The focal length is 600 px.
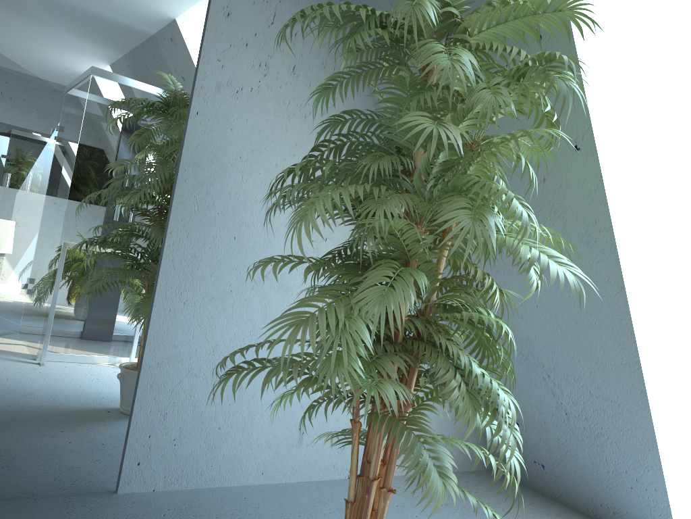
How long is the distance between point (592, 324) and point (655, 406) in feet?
1.39

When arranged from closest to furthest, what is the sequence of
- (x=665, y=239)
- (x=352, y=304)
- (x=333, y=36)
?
(x=352, y=304) < (x=665, y=239) < (x=333, y=36)

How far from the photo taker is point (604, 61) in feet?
6.70

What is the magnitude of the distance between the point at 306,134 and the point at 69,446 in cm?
159

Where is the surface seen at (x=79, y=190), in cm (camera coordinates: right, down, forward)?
(-97, -25, 219)

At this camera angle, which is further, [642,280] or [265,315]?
[265,315]

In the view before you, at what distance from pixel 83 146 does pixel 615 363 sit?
2250mm

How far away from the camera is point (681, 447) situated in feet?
8.58

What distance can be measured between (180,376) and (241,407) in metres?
0.33

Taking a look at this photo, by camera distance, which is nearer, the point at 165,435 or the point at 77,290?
the point at 77,290

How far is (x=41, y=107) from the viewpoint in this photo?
2099 millimetres

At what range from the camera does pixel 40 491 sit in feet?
7.27

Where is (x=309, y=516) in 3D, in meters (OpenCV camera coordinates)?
(-0.15, 1.06, 2.48)

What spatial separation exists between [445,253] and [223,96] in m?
1.27

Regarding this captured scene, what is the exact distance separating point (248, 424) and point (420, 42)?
1.82 metres

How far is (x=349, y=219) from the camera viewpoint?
184cm

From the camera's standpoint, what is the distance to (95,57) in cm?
218

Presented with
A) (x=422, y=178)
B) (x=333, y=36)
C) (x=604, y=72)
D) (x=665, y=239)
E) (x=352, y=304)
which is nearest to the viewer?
(x=352, y=304)

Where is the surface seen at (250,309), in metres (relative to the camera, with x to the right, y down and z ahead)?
(-0.41, 0.22, 2.61)

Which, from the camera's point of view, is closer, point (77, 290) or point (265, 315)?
point (77, 290)

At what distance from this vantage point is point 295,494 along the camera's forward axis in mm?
2690

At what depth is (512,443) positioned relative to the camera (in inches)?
59.0

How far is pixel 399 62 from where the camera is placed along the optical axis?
5.81ft
